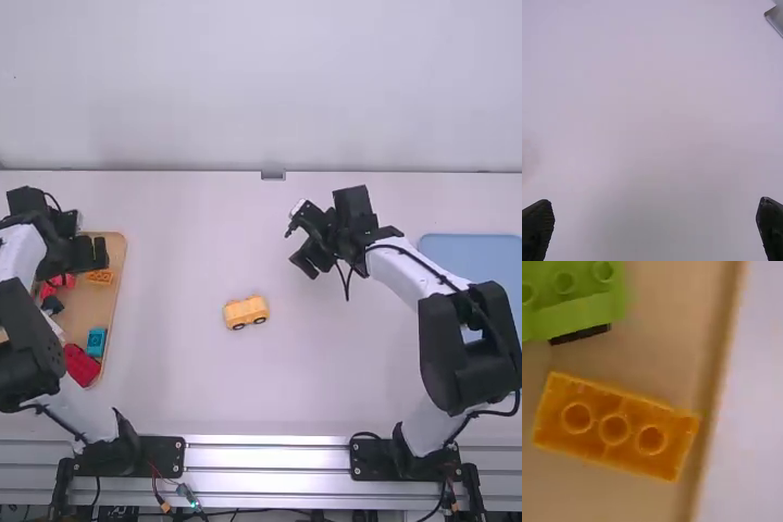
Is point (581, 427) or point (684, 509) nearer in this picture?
point (581, 427)

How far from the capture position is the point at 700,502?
0.200 meters

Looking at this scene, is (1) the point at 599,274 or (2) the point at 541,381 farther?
(2) the point at 541,381

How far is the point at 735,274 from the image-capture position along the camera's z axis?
18.3 cm

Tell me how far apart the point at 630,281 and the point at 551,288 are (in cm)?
3.9

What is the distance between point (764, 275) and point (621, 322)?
70 mm

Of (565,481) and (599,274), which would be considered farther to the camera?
(565,481)

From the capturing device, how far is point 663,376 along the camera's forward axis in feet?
0.619

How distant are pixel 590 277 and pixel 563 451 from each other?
7.3 cm

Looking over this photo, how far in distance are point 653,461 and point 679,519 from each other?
43mm

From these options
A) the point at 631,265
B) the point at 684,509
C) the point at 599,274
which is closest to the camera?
the point at 599,274

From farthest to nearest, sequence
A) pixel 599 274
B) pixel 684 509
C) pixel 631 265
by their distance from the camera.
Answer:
pixel 684 509 → pixel 631 265 → pixel 599 274

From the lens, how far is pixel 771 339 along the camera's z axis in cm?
19.2

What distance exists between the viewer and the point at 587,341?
18.3 cm

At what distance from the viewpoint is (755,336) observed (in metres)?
0.191

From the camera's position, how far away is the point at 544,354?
0.596 feet

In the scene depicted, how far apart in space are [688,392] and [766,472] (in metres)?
0.058

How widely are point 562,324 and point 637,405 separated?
4.6 cm

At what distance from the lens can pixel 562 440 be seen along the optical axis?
0.557ft

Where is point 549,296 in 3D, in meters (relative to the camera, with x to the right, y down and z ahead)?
(-0.041, -0.038, 0.157)

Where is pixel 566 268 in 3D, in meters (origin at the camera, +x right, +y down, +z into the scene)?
(-0.034, -0.049, 0.156)

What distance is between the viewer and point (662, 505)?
0.198 meters

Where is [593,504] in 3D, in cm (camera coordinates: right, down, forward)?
(-2.9, 5.5, 19.5)
